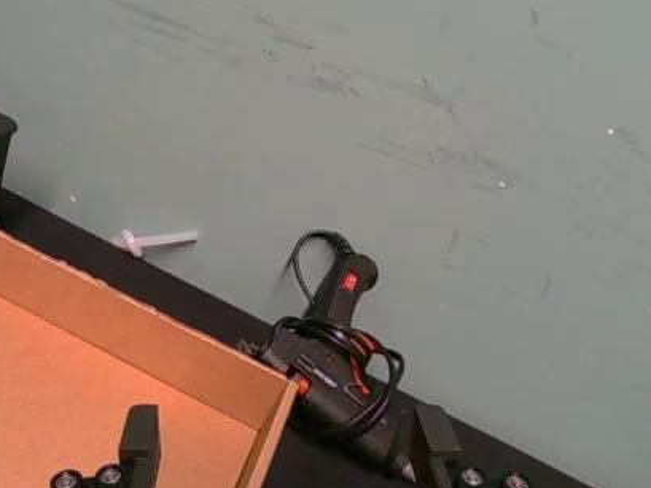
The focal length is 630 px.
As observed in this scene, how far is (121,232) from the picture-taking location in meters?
0.448

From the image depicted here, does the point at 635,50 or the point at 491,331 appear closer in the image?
the point at 635,50

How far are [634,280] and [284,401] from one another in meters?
0.214

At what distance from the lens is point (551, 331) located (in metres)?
0.397

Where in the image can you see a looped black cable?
[339, 340]

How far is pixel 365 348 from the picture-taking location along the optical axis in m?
0.366

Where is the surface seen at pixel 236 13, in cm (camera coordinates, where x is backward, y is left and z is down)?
(-37.5, 5.4, -14.0)

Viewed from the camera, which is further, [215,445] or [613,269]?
[613,269]

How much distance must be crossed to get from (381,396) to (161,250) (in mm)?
196

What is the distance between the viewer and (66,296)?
13.27 inches

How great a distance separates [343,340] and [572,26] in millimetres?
207

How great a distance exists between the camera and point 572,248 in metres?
0.376

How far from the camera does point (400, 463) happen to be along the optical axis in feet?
1.128

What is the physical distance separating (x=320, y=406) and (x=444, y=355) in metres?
0.115

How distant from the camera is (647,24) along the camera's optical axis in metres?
0.329

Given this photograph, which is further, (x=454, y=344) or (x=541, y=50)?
(x=454, y=344)

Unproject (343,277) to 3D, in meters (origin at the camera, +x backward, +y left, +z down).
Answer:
(-0.380, -0.010, 0.020)

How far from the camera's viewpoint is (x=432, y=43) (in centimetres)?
35.5
